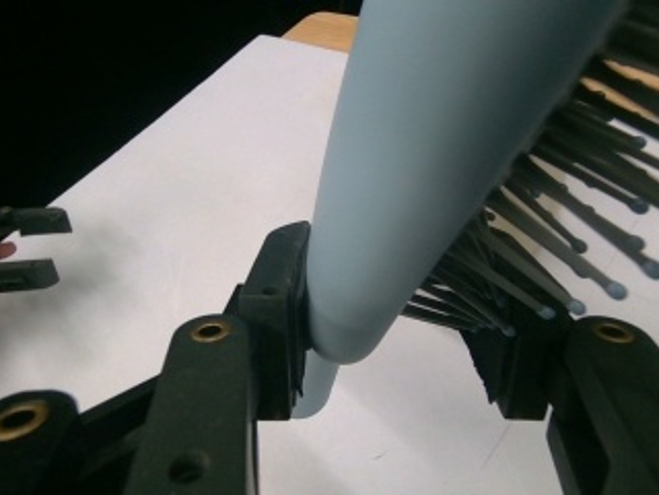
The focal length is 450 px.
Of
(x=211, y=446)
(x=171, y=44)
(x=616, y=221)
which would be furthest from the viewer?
(x=171, y=44)

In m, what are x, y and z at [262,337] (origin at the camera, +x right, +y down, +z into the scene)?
(-0.011, 0.015, 0.078)

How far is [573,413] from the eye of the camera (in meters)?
0.068

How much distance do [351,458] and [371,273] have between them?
0.218m

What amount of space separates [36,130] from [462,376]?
3.133ft

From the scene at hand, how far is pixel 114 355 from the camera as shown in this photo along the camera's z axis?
356 millimetres

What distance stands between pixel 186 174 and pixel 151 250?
9.8 cm

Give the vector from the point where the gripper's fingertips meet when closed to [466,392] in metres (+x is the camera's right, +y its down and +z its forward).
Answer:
(0.065, 0.077, 0.143)

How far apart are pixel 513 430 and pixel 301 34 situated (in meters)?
0.571

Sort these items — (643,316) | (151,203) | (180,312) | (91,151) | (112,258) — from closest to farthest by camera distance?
(643,316), (180,312), (112,258), (151,203), (91,151)

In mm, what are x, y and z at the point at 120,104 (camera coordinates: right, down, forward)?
(-462, -318, 1009)

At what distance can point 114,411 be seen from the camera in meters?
0.066

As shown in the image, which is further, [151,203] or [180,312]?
[151,203]

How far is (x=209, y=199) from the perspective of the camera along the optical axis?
43.7cm

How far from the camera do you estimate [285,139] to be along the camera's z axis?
1.498 ft

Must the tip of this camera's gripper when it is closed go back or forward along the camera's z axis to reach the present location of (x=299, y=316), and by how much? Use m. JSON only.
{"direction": "back", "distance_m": 0.026}

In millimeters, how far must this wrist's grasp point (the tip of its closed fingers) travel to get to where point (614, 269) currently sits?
226

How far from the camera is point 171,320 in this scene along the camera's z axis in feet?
1.180

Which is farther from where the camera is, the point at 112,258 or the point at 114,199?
the point at 114,199

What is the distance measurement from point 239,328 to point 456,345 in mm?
226

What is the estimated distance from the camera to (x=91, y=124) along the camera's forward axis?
3.182 ft

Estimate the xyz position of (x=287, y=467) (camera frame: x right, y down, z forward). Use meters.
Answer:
(-0.024, 0.129, 0.263)

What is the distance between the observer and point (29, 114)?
0.877 m

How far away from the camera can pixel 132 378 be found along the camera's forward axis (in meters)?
0.337

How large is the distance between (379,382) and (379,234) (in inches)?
9.03

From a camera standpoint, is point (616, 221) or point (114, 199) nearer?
point (616, 221)

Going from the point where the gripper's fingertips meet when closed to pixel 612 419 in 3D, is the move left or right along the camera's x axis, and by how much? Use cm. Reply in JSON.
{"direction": "right", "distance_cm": 2.2}
